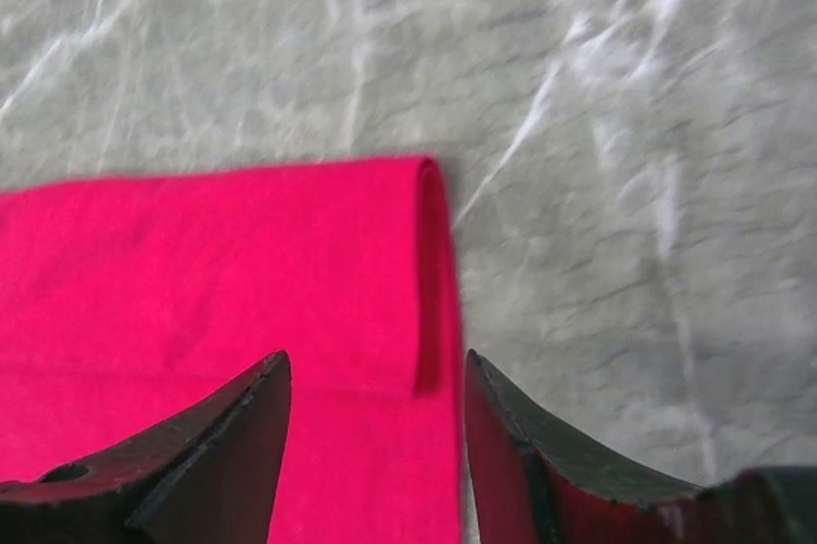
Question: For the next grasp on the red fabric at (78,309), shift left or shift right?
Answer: left

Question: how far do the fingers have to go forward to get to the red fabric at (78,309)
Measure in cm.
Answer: 7.7

